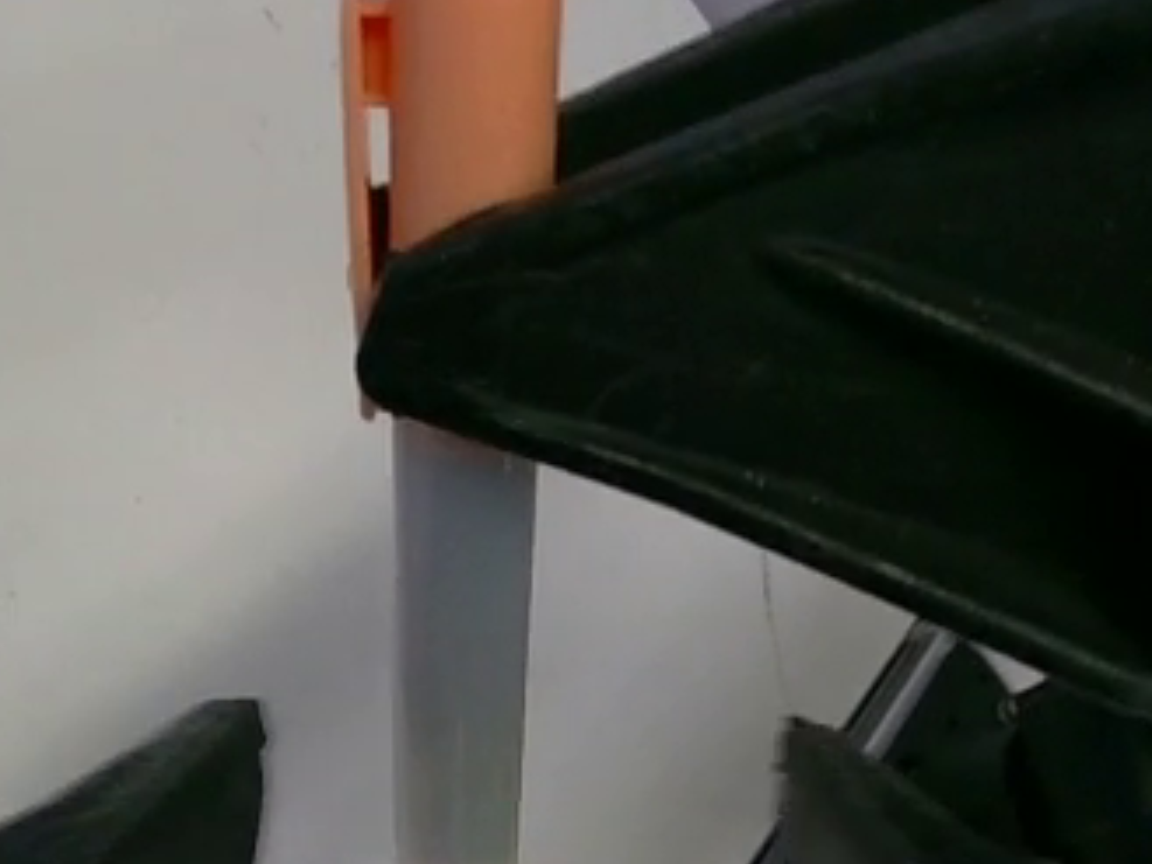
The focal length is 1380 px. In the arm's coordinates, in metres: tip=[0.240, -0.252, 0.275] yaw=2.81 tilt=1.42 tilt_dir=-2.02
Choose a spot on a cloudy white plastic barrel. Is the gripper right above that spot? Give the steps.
Cloudy white plastic barrel: at (463, 683)
Going straight down, the gripper lands at: (511, 743)
Offset right in the picture ≈ -0.011 m
Offset up in the picture ≈ 0.001 m
Picture right, in the arm's axes = (cos(yaw), sin(yaw)) = (cos(2.81), sin(2.81)) = (-0.946, 0.326)
Picture up, in the arm's axes = (-sin(yaw), cos(yaw)) = (-0.326, -0.946)
Move = offset right · picture right + offset up · picture up = -0.011 · (-0.946, 0.326) + 0.001 · (-0.326, -0.946) = (0.010, -0.005) m
New position = tip + move = (0.240, -0.252) + (0.010, -0.005) = (0.250, -0.257) m
Length of the move = √(0.010² + (-0.005)²) = 0.011 m
Lined up (within 0.02 m)? 0.011 < 0.02, so yes
